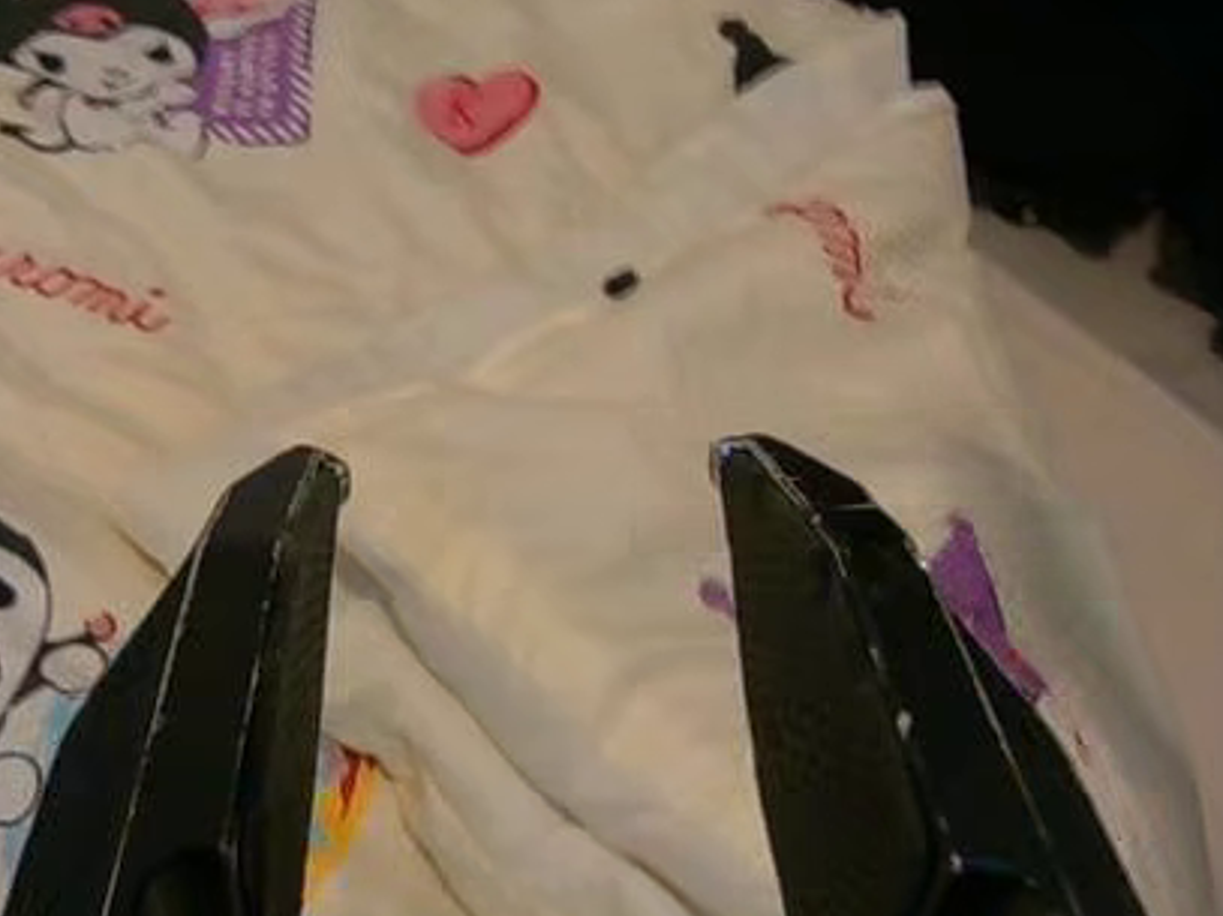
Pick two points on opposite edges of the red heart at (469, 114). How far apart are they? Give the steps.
Physical span ≈ 6.5 cm
Endpoints: (422, 120), (533, 107)
Span in the image = sqrt((533 - 422)^2 + (120 - 107)^2) = 112 px
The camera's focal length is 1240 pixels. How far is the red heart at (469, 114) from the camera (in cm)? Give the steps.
Distance = focal length * physical span / span in the image = 1240 * 6.5 / 112 = 72.0 cm
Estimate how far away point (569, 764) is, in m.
0.412
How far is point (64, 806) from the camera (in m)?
0.072
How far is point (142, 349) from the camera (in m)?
0.588
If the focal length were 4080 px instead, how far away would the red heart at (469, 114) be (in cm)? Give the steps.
Distance = focal length * physical span / span in the image = 4080 * 6.5 / 112 = 236.8 cm
